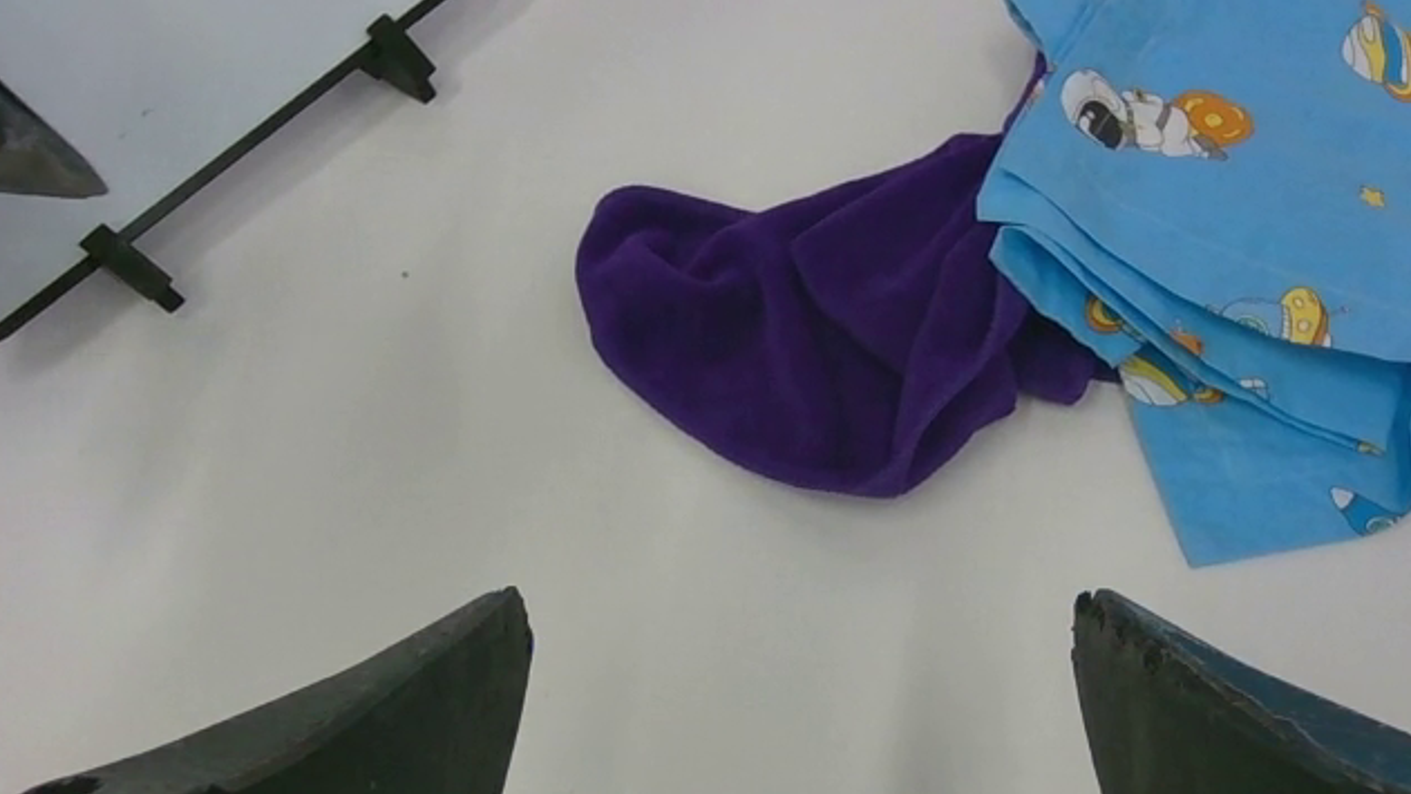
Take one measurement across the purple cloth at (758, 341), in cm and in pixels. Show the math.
Real size ≈ 15.8 cm
Endpoints: (608, 365), (1024, 301)
Apparent size = √((1024 - 608)² + (365 - 301)²) = 421 px
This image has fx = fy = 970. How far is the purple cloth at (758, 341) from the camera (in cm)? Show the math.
Distance = focal length × real size / apparent size = 970 × 15.8 / 421 = 36.4 cm
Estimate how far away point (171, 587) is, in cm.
34.1
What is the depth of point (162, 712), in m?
0.318
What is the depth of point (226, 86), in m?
0.409
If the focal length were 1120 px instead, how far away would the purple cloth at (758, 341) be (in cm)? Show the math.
Distance = focal length × real size / apparent size = 1120 × 15.8 / 421 = 42.0 cm
